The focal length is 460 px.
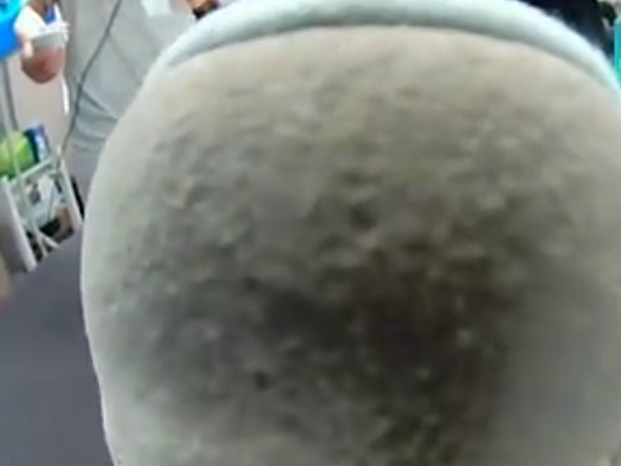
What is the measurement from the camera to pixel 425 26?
41mm

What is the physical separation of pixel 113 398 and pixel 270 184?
3.4 cm

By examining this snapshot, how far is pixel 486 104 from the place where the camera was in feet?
0.12

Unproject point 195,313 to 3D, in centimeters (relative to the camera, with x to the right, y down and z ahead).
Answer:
(-1.2, 0.8, 4.4)

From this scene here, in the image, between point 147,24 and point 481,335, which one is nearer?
point 481,335

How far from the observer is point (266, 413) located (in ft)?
0.14

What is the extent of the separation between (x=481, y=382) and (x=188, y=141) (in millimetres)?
37

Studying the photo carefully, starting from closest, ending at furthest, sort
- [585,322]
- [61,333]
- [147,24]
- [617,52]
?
[585,322] < [61,333] < [617,52] < [147,24]

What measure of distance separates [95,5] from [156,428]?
3.222ft

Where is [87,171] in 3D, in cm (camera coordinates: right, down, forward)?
(-47.8, -13.7, 87.2)

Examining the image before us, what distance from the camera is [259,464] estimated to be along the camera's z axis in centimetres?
4.2

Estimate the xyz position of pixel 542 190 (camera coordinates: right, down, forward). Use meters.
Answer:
(0.020, -0.004, 0.036)

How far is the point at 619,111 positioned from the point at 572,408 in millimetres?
32

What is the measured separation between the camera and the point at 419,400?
0.127 feet

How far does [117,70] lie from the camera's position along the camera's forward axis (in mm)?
823

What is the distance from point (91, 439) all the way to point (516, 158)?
194 millimetres

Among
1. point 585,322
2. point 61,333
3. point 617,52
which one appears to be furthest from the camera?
point 617,52

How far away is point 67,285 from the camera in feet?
1.04

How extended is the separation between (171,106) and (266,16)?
14mm

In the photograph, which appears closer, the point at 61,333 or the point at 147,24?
the point at 61,333

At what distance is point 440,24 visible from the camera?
0.04 metres

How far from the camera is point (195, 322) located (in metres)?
0.04

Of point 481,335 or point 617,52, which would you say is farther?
point 617,52
